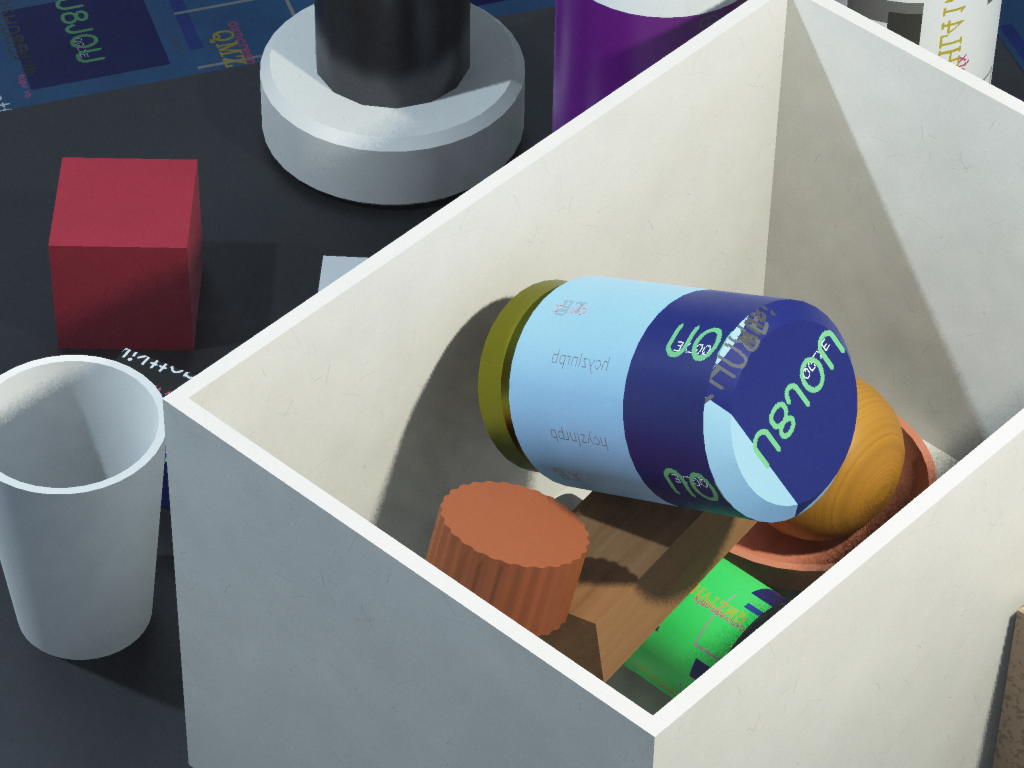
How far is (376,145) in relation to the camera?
4.629 feet

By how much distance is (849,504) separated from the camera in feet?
4.126

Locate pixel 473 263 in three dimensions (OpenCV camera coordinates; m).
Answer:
(-0.013, -0.040, 1.192)

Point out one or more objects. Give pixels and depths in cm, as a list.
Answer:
- jar (671, 394): 111.8 cm
- block (126, 253): 133.8 cm

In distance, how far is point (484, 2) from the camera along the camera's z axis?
9.173ft

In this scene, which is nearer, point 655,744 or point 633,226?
point 655,744

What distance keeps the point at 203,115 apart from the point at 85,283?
5.89 inches

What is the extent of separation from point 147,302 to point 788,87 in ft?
0.841

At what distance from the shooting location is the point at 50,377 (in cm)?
123.4

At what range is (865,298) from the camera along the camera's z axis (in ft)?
4.325

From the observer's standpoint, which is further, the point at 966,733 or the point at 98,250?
the point at 98,250

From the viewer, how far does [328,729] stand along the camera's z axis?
1.138 meters

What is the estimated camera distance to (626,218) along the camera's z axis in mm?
1254

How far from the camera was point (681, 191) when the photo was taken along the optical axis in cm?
127.4

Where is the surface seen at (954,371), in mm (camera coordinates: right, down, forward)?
(160, -5, 1304)

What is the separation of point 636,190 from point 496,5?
5.122ft

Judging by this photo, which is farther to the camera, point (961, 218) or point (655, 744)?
point (961, 218)

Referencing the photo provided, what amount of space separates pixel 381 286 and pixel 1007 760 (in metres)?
0.266
